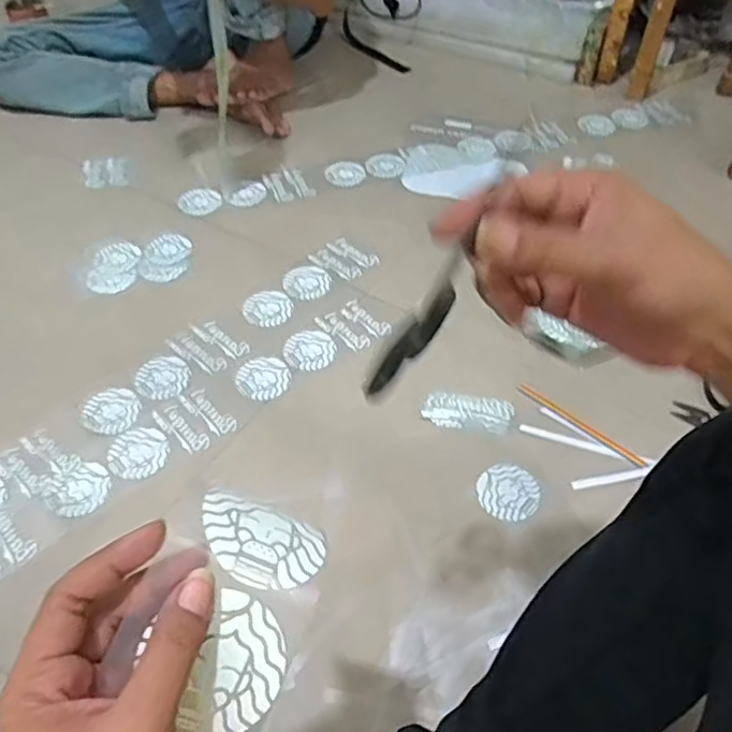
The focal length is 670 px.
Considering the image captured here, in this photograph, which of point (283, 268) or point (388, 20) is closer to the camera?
point (283, 268)

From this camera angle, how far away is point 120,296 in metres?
0.937

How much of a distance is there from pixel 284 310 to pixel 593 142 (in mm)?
670

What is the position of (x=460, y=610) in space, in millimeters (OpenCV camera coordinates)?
(92, 237, 648)

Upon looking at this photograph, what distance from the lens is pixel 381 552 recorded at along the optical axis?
693 millimetres

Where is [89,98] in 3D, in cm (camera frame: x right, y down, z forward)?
(-48.1, -46.7, 116.2)

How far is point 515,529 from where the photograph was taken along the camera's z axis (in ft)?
2.305

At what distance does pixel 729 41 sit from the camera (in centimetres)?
135.2

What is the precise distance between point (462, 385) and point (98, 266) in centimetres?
54.2

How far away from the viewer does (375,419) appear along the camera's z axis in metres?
0.773

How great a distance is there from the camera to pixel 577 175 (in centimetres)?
33.6

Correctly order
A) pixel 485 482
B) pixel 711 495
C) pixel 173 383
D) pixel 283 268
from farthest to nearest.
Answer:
1. pixel 283 268
2. pixel 173 383
3. pixel 485 482
4. pixel 711 495

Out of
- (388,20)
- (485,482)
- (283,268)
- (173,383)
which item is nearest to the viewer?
(485,482)

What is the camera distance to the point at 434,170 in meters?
1.104

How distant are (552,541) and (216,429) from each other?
39.3cm

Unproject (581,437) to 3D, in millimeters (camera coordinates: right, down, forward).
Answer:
(249, 83, 772)

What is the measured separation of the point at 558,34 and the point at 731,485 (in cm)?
110.7

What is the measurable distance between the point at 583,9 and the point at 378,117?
1.547ft

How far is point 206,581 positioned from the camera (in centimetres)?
31.1

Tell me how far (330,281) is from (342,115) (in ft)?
1.409

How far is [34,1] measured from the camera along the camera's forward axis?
1391 millimetres

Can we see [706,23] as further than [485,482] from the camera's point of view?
Yes

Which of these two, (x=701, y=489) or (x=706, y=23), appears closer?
(x=701, y=489)
